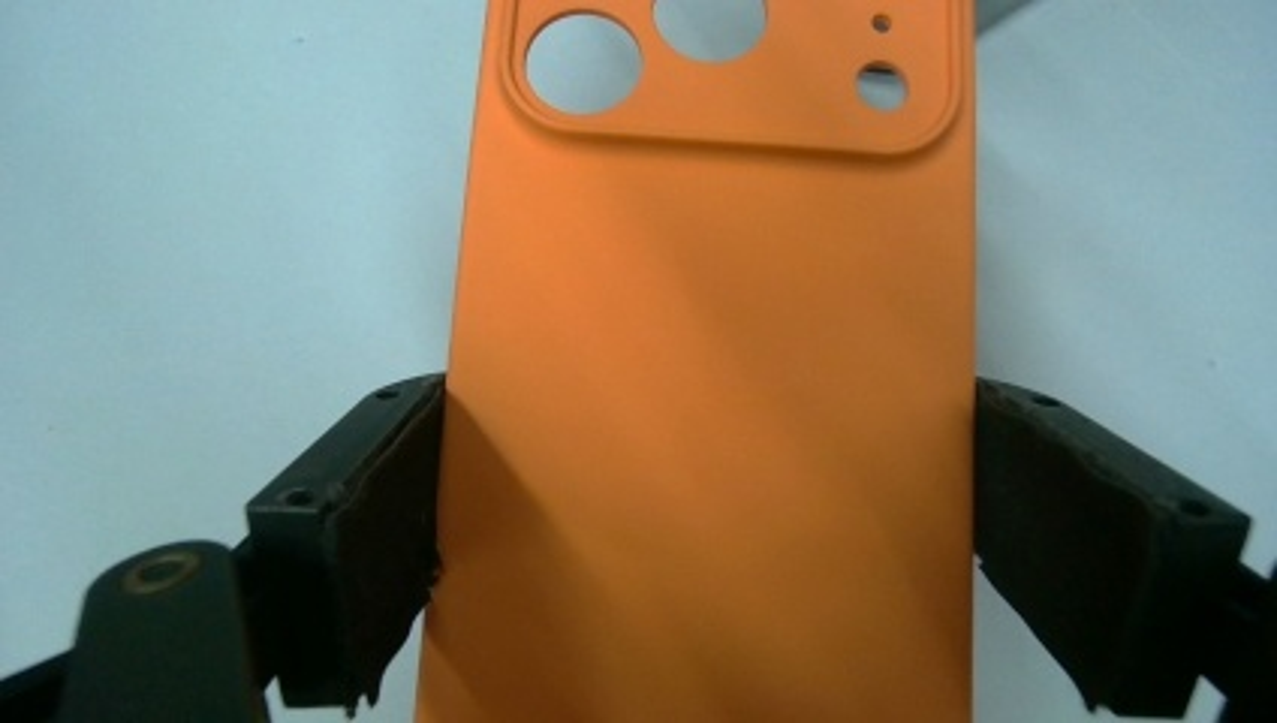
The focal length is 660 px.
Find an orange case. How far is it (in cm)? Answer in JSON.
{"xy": [706, 483], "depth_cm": 7.9}
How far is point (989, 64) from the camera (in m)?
0.157
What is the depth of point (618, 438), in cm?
8.0
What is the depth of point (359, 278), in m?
0.153
